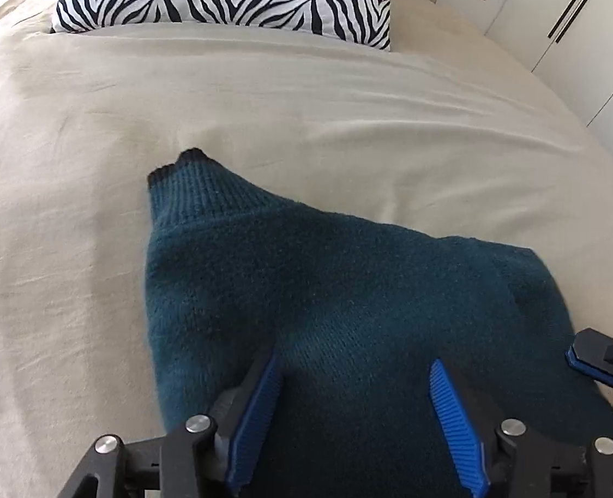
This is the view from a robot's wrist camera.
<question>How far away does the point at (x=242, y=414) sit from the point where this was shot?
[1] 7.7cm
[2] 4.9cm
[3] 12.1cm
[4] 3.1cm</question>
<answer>1</answer>
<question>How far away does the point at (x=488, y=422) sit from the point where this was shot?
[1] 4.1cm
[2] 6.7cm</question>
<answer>2</answer>
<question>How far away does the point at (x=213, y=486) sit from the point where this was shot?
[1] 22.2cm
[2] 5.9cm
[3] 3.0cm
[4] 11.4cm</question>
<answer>2</answer>
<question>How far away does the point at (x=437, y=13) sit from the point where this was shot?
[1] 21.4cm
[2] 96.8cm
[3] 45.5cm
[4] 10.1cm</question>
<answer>2</answer>
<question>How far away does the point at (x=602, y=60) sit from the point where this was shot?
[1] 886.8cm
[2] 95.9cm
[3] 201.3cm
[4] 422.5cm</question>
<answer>2</answer>
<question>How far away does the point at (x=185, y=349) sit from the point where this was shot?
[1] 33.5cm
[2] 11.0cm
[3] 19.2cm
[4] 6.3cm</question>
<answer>2</answer>
